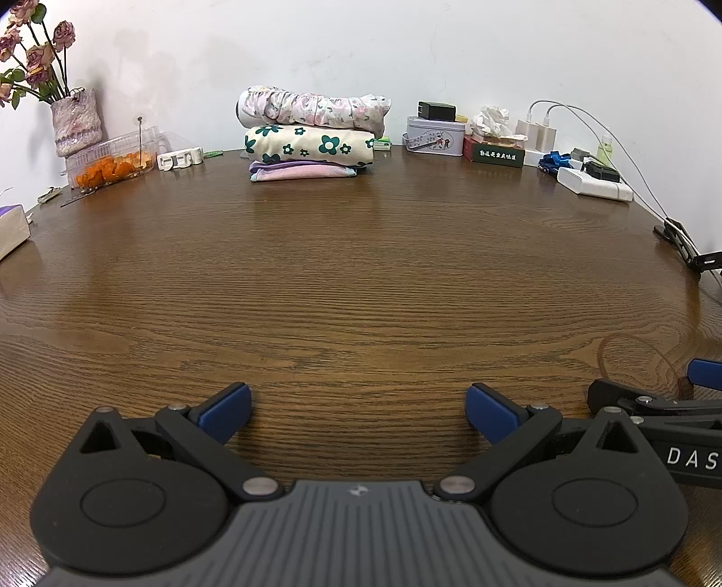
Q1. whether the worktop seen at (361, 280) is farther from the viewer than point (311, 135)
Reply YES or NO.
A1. NO

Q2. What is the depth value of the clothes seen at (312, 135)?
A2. 0.408 m

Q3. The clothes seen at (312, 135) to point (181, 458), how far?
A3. 0.428 m

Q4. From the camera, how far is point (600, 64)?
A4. 0.448 m

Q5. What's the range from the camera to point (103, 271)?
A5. 0.246 m

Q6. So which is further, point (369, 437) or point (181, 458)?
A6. point (369, 437)

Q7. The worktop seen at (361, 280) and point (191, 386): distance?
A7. 0.133 m

